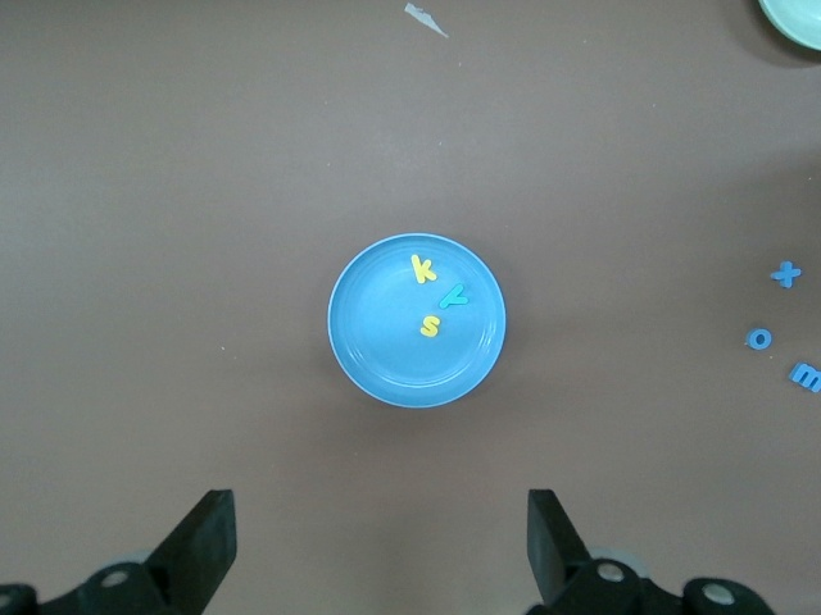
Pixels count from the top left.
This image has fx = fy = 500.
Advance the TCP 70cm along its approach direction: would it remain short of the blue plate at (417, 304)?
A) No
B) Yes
A
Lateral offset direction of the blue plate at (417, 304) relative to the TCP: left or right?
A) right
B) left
A
